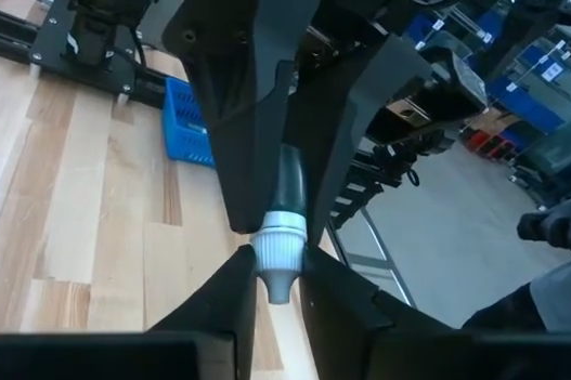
Using the blue bin located at column 186, row 141 as the anchor, which vertical direction in the image is the white cap located at column 278, row 241? Answer up or down. down
The white cap located at column 278, row 241 stays put; to reach it, must the blue bin located at column 186, row 141 move farther from the camera or closer to it? closer
quick check: gripper to the left of the blue bin located at column 186, row 141? Nope.
To get to the white cap located at column 278, row 241, must the blue bin located at column 186, row 141 move right or left in the picture? right
